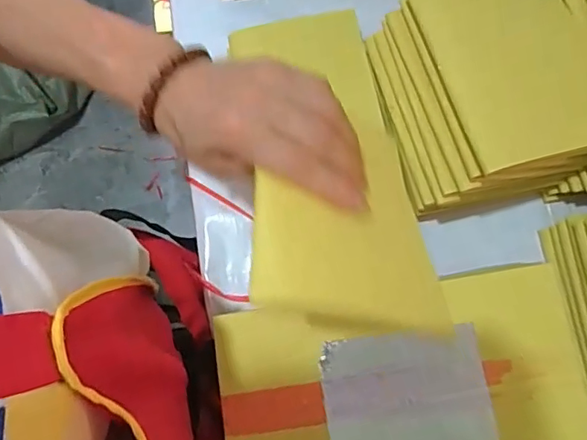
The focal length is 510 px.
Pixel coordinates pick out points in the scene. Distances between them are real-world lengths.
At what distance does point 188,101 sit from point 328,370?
193 mm

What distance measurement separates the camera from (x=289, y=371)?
1.112 ft

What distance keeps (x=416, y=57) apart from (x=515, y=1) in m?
0.078

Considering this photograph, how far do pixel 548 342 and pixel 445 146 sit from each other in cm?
14.9

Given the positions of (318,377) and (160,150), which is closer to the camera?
(318,377)

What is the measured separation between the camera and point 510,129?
1.123 ft

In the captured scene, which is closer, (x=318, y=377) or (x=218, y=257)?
(x=318, y=377)

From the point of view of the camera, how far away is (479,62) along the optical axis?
357 millimetres

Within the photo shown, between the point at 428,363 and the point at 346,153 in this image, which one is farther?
the point at 428,363

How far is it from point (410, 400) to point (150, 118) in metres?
0.240

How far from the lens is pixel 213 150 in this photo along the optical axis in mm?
272

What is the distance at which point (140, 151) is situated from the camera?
138.2 centimetres

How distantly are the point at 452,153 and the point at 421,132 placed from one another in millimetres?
39

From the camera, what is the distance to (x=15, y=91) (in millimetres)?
1262

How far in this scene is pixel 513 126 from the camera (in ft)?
1.125

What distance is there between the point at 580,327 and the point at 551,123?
17.8cm

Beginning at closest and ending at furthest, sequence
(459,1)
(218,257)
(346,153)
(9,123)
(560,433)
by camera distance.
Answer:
(346,153)
(560,433)
(459,1)
(218,257)
(9,123)

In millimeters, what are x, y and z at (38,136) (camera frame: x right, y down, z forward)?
(-698, -229, 1361)

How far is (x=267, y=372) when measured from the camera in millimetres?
339

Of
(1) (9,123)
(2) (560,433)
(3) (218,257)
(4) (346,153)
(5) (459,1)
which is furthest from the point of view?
(1) (9,123)

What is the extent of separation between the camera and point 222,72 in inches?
11.15

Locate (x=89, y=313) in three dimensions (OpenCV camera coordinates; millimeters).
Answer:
(-81, 37, 203)

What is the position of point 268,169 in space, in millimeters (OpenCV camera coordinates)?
(-13, -26, 262)
